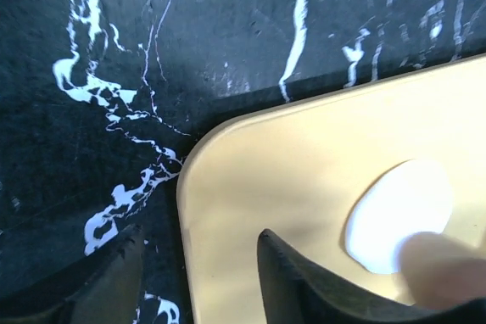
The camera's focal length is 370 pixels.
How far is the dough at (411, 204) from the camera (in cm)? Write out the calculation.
Actual size ~ 9.2 cm
Edges: (353, 257), (445, 174)
Size in the image = sqrt((445 - 353)**2 + (257 - 174)**2) = 124 px
Depth = focal length * actual size / size in the image = 370 * 9.2 / 124 = 27.5 cm
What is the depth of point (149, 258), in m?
0.191
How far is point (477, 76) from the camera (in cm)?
23.0
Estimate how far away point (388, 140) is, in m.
0.222
